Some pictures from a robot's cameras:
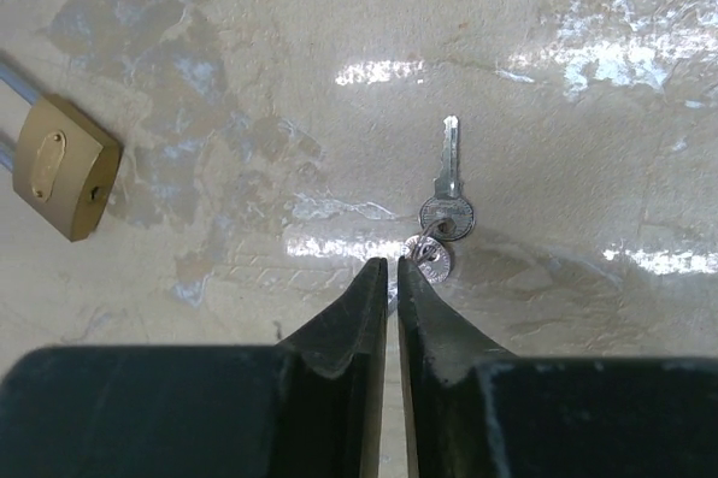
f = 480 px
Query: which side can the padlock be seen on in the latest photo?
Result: left
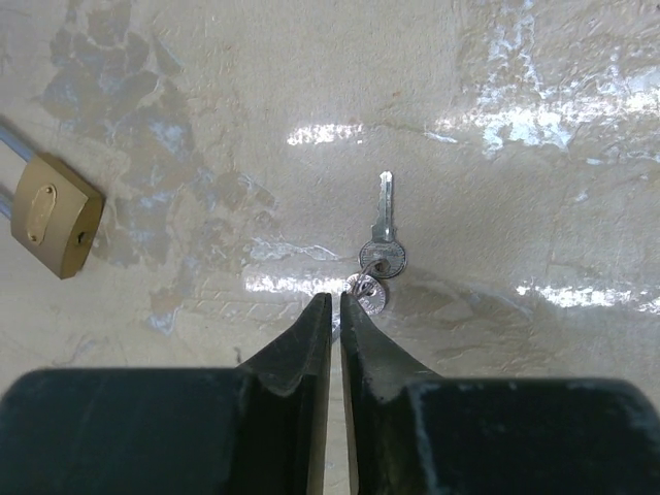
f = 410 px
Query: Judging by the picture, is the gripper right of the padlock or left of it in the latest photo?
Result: right
